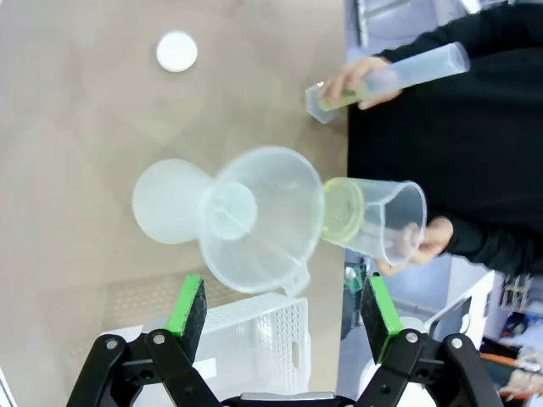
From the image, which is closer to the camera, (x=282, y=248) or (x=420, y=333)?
(x=420, y=333)

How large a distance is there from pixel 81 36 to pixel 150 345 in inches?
15.00

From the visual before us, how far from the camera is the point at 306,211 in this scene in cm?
23.0

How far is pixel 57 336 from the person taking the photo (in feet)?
0.946

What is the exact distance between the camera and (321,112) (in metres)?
0.473

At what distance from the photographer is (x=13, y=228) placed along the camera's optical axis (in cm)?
25.9

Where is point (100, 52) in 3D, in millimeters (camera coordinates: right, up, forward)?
(-214, 193, 303)

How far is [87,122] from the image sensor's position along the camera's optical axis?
306 millimetres

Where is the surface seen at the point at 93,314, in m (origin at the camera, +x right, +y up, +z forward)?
(-0.222, -0.131, 0.319)

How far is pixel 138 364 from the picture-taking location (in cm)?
8.4

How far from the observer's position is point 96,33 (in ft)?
0.967

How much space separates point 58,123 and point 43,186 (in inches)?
2.94

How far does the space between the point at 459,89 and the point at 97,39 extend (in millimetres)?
537

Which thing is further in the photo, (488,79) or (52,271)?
(488,79)

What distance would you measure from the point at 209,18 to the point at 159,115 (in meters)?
0.170

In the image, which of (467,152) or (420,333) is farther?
(467,152)

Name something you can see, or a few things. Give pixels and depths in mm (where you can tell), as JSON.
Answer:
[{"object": "flask", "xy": [165, 204], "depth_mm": 371}, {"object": "clear cup", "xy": [382, 218]}, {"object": "tall tube", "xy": [406, 67], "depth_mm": 312}, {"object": "funnel", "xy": [259, 216]}, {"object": "yellow-green liquid", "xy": [339, 213]}]

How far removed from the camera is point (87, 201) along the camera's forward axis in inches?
12.37
